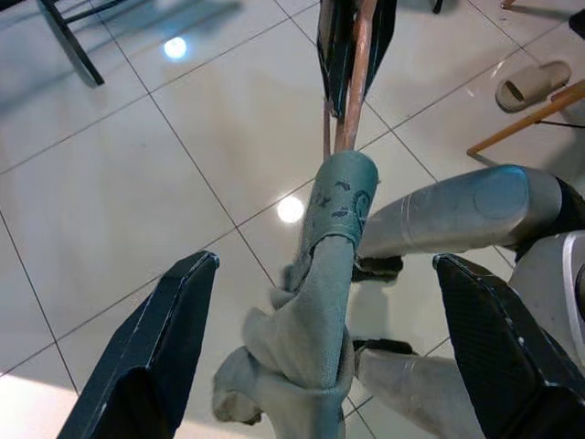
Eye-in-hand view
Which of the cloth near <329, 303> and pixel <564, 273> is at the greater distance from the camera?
Probably pixel <564, 273>.
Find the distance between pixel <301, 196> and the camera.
Around 103.3 cm.
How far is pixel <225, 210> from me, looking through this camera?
Its depth is about 101.1 cm.
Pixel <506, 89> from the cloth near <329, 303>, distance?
approx 134.1 cm
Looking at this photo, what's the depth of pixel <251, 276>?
About 95.8 cm.
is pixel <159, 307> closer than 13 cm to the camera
Yes.
